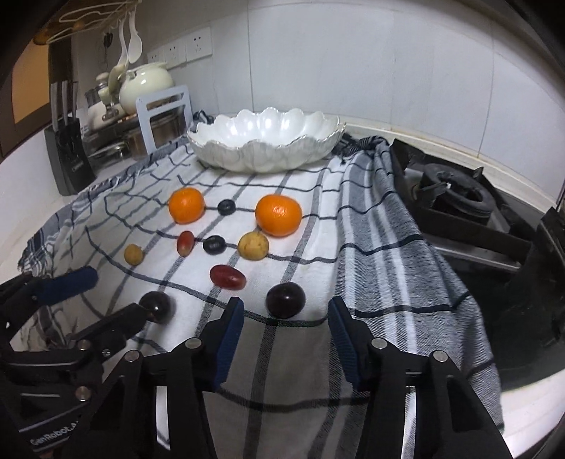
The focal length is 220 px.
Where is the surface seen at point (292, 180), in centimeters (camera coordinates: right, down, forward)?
(1.0, -9.0, 30.9)

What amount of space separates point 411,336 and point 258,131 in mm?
475

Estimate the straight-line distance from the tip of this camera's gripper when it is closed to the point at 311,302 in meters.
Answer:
0.040

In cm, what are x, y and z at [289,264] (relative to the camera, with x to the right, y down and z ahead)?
(0.3, 1.9, 19.3)

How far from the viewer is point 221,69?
412 millimetres

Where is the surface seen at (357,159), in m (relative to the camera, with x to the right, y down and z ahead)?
(0.119, -0.140, 0.332)

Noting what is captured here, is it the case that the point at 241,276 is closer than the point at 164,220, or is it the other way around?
the point at 241,276

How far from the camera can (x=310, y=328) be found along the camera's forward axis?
14.8 cm

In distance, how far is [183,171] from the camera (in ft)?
1.187

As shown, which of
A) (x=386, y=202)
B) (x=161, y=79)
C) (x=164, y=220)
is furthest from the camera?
(x=161, y=79)

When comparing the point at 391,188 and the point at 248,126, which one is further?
the point at 248,126

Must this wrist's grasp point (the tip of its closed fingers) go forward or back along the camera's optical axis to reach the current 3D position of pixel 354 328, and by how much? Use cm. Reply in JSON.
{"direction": "back", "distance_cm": 4.2}

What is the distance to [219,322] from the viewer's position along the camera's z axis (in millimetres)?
92

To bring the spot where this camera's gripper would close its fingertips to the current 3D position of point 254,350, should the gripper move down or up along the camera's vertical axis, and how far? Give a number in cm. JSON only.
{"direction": "down", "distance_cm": 3.8}

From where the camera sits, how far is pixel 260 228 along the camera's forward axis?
0.232m

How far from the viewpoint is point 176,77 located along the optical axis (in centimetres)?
43.8

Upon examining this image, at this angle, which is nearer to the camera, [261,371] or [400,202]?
[261,371]

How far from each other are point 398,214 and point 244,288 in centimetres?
15.5

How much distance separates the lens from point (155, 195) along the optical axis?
30.2cm

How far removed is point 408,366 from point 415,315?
0.293ft

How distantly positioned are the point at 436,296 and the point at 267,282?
140 millimetres

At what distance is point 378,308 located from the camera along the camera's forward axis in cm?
14.7

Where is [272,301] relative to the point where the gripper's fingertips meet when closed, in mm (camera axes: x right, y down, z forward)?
(-11, 4, 19)

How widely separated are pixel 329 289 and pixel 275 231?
75 mm

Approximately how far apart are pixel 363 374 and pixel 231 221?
8.32 inches

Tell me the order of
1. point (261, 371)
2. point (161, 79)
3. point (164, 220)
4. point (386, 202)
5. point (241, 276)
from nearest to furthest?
point (261, 371)
point (241, 276)
point (386, 202)
point (164, 220)
point (161, 79)

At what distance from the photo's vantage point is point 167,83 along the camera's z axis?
0.386m
